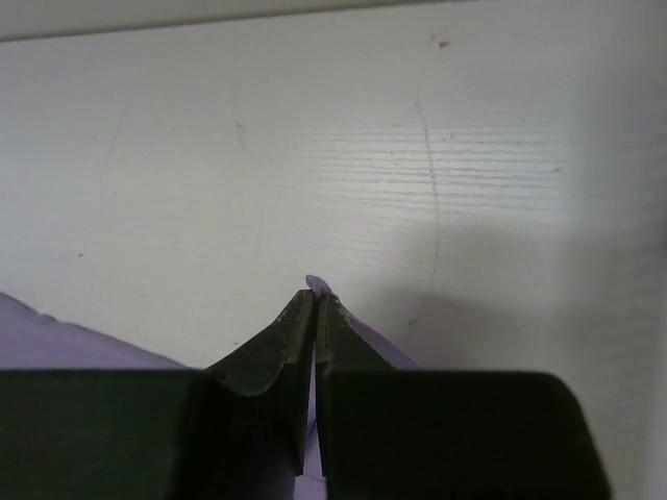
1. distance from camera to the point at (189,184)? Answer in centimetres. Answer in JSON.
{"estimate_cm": 28.3}
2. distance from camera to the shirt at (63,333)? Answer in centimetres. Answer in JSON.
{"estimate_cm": 34.1}
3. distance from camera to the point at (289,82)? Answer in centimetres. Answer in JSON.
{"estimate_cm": 25.1}
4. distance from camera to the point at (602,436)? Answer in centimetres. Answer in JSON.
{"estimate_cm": 21.4}
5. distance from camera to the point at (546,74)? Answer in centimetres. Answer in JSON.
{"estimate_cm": 20.5}
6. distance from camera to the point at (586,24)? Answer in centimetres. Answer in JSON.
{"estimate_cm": 19.7}
